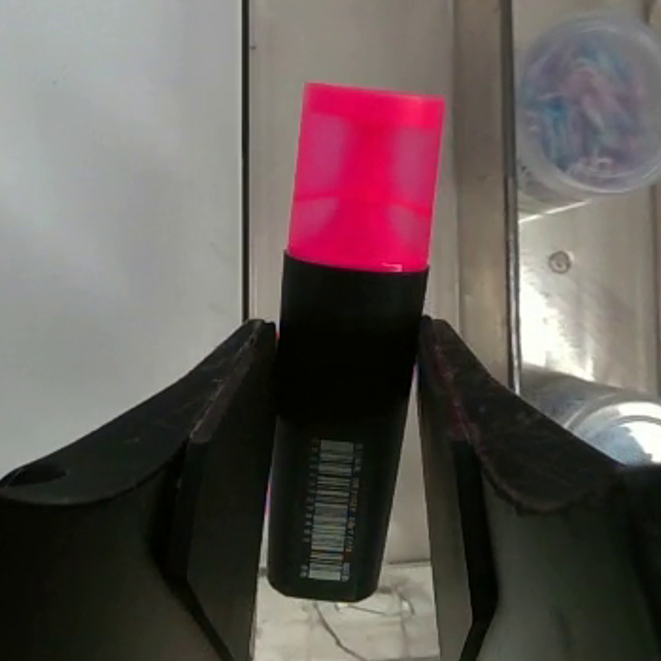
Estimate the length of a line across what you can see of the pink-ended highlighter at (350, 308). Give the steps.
Real size ~ 9.8 cm
Endpoints: (317, 599), (376, 91)
Apparent size = sqrt((376 - 317)**2 + (599 - 91)**2) = 511 px
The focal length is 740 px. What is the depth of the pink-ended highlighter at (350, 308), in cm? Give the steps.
Distance from the camera = focal length * real size / apparent size = 740 * 9.8 / 511 = 14.2 cm
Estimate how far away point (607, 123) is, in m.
0.234
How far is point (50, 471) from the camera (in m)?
0.073
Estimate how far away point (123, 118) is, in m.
0.257
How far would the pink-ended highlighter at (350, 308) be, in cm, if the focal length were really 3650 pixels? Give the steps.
Distance from the camera = focal length * real size / apparent size = 3650 * 9.8 / 511 = 70.0 cm
